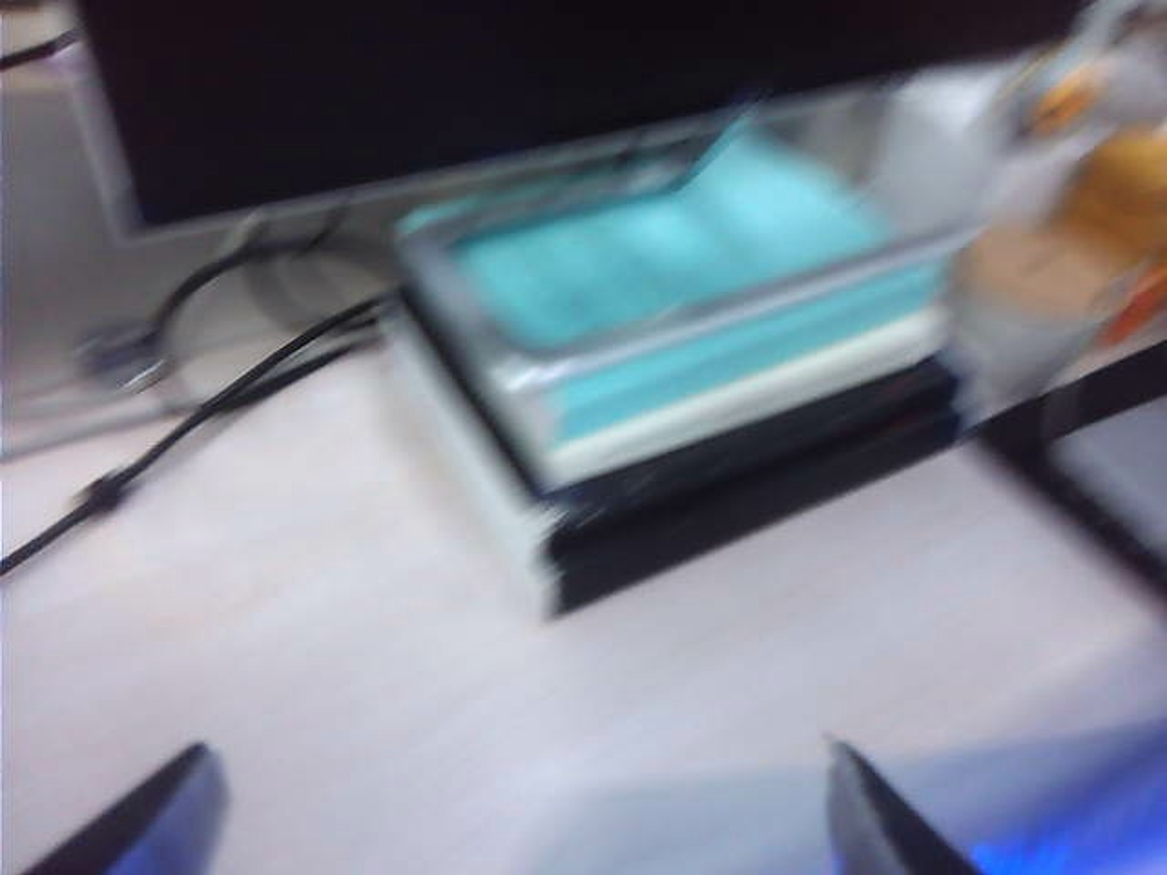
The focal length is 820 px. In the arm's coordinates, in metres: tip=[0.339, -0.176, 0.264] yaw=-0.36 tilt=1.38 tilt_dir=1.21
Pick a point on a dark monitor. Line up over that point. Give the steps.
Dark monitor: pixel (547, 90)
Going straight down, the gripper lands: below the image
Gap right in the image ≈ -0.015 m
Gap up in the image ≈ 0.297 m
Image right, in the arm's axes = (cos(yaw), sin(yaw)) = (cos(-0.36), sin(-0.36)) = (0.936, -0.352)
Image up, in the arm's axes = (-sin(yaw), cos(yaw)) = (0.352, 0.936)
Move = gap right × image right + gap up × image up = -0.015 × (0.936, -0.352) + 0.297 × (0.352, 0.936) = (0.091, 0.283) m
Goal = tip + move = (0.339, -0.176) + (0.091, 0.283) = (0.430, 0.107) m
Distance to move = √(0.091² + 0.283²) = 0.297 m
Lined up already (within 0.02 m)? 0.297 ≥ 0.02, so no
